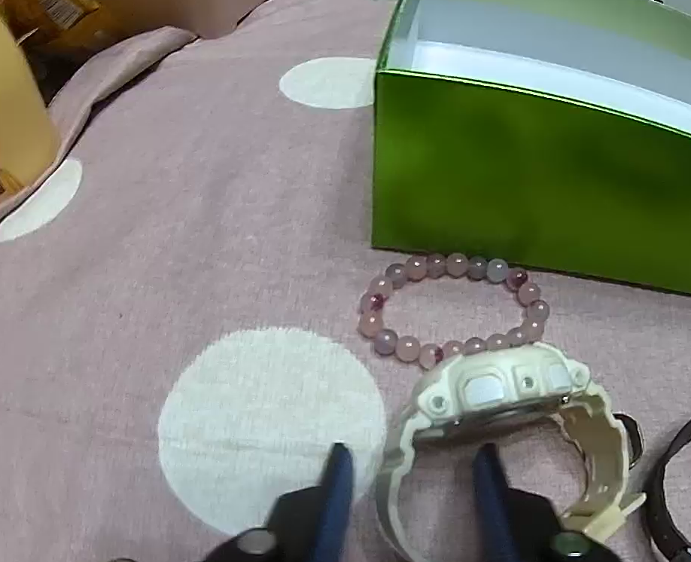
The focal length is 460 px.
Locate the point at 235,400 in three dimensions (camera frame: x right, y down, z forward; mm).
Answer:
(-35, 36, 139)

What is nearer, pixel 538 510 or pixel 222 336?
pixel 538 510

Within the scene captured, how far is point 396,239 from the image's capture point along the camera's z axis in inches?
6.61

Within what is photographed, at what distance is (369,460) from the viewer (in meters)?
0.126

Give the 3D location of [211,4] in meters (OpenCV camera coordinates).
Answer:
(-0.108, -0.212, 0.299)

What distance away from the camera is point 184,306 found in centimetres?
16.2

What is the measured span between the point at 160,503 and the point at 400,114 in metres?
0.133

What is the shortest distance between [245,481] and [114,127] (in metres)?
0.224

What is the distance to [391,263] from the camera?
0.170m

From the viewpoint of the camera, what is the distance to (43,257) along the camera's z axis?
0.602ft

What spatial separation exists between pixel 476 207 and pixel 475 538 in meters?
0.104

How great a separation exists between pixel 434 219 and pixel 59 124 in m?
0.249

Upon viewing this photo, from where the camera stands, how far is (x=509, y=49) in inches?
11.06

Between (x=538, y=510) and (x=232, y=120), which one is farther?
(x=232, y=120)

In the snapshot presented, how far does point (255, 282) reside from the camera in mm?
168

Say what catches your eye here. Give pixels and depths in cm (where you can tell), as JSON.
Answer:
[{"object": "cream watch", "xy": [506, 421]}, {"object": "pink bead bracelet", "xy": [448, 304]}, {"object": "open green box", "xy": [601, 191], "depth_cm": 13.0}]

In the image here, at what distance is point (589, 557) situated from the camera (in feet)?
0.205

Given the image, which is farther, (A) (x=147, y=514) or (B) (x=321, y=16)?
(B) (x=321, y=16)
